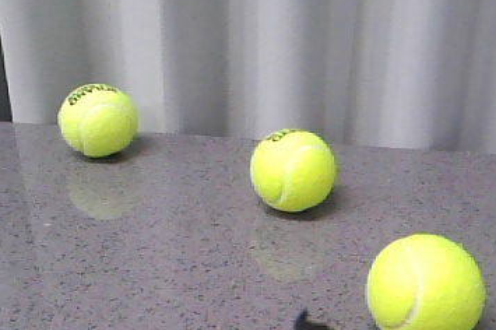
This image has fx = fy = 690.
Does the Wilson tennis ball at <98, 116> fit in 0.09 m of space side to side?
yes
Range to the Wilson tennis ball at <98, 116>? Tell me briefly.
The Wilson tennis ball at <98, 116> is at a depth of 0.603 m.
